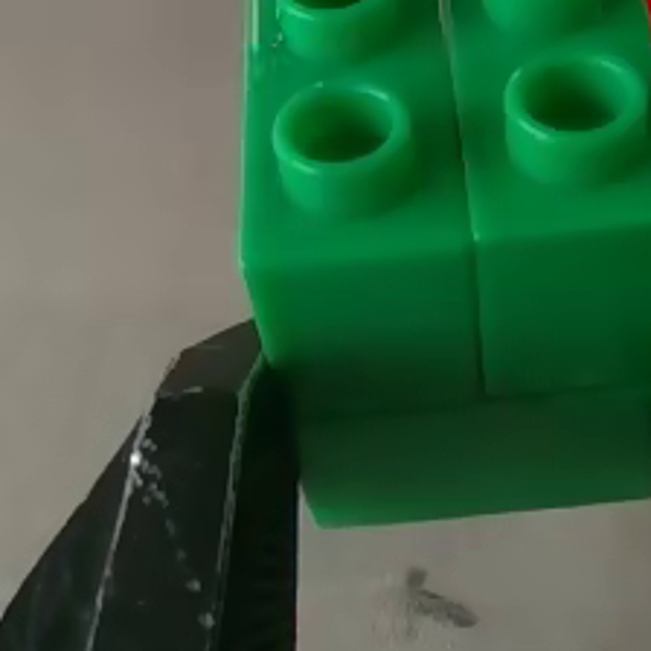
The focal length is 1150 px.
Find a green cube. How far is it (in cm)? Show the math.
Pixel: (353, 181)
Edges: (243, 190), (460, 171)
Span in pixels = sqrt((460 - 243)^2 + (190 - 171)^2) = 218 px
Actual span: about 1.6 cm
Distance from the camera = focal length * actual span / span in pixels = 1150 * 1.6 / 218 = 8.4 cm
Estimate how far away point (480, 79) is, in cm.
8.8
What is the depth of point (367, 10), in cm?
8.9
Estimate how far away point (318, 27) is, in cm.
8.9
